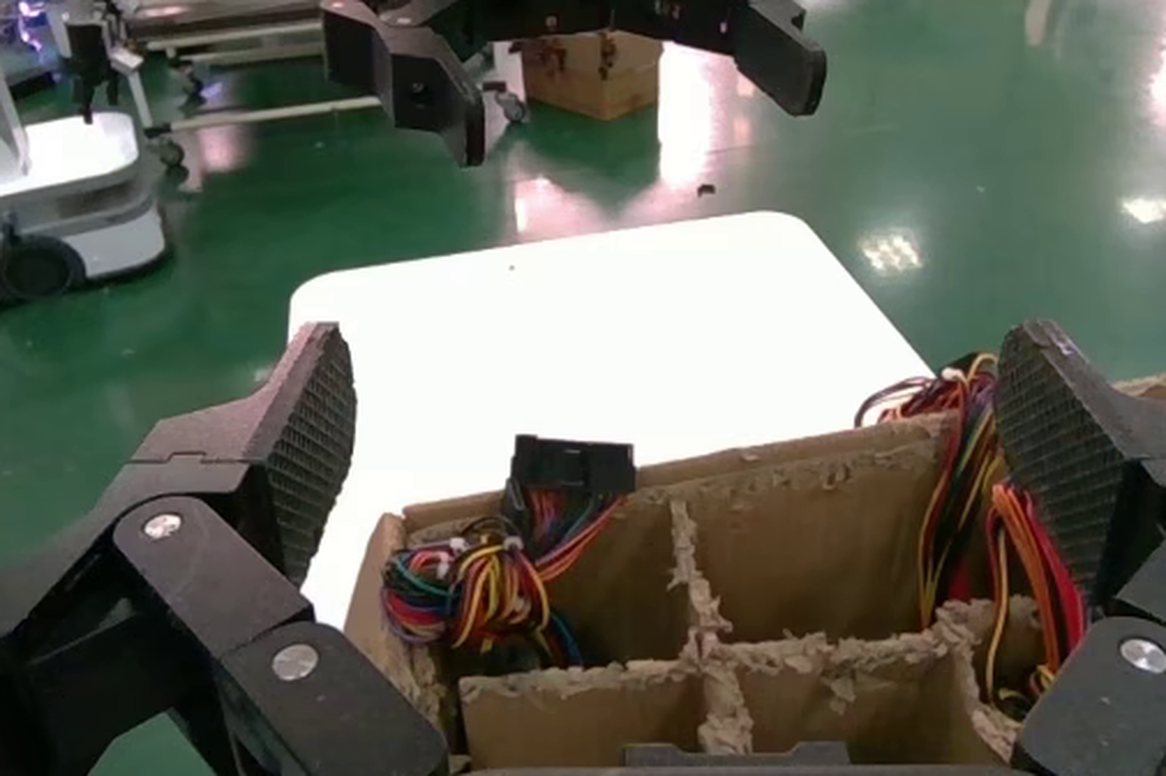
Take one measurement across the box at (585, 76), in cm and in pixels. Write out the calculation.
Actual size ≈ 44.7 cm
Opposite edges: (525, 76), (656, 76)
Size in the image = 656 - 525 = 131 px
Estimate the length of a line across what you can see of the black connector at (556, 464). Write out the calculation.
Actual size ≈ 5.1 cm
Opposite edges: (511, 460), (635, 472)
Size in the image = √((635 - 511)² + (472 - 460)²) = 125 px
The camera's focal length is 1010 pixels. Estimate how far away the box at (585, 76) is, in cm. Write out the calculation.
Distance from the camera = focal length · actual size / size in the image = 1010 · 44.7 / 131 = 344.6 cm
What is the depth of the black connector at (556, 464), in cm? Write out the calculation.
Distance from the camera = focal length · actual size / size in the image = 1010 · 5.1 / 125 = 41.2 cm
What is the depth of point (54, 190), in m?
2.337
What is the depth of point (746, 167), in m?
2.974
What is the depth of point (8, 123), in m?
2.353
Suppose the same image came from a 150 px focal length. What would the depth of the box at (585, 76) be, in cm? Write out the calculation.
Distance from the camera = focal length · actual size / size in the image = 150 · 44.7 / 131 = 51.2 cm
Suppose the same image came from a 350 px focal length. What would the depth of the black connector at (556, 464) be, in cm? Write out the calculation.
Distance from the camera = focal length · actual size / size in the image = 350 · 5.1 / 125 = 14.3 cm
